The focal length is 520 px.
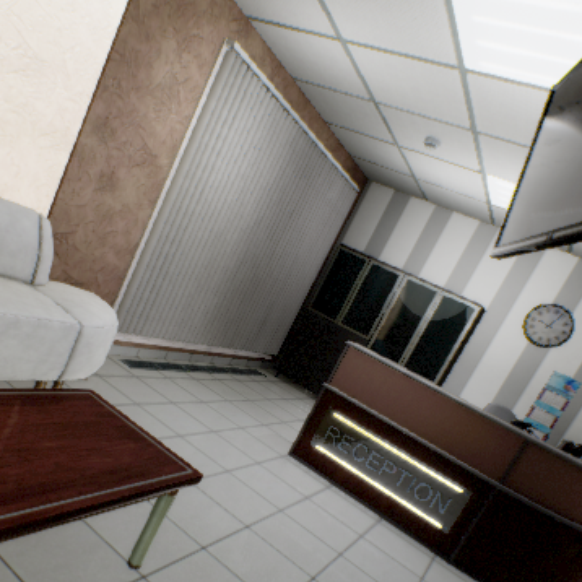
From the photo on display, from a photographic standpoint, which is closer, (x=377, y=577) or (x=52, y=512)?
(x=52, y=512)

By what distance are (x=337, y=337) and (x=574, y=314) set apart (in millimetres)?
3054

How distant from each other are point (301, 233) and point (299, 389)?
7.87 feet

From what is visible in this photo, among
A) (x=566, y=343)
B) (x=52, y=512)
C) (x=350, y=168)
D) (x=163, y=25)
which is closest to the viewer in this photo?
(x=52, y=512)

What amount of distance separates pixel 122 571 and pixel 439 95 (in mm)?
4217

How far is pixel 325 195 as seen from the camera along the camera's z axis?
735 cm

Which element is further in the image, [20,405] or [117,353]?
[117,353]

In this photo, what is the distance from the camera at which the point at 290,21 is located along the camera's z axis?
182 inches

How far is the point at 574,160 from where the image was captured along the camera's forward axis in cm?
225

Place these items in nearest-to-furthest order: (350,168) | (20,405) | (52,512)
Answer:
(52,512), (20,405), (350,168)

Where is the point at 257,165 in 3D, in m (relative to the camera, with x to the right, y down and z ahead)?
(-0.38, -1.27, 5.73)

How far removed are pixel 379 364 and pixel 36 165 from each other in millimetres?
3094

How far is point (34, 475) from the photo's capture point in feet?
5.25

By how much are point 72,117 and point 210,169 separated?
1493 mm

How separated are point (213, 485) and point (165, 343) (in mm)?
2551

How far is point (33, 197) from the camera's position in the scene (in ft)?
12.5

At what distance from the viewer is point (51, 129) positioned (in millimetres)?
3755

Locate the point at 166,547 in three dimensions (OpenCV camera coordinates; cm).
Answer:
(-63, 131, 244)

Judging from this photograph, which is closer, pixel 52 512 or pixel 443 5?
pixel 52 512

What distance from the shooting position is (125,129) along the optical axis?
4.30m

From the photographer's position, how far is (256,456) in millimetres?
4292

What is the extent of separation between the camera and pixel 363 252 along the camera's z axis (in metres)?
8.38

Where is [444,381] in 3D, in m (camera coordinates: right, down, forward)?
(2.16, 1.34, 7.50)
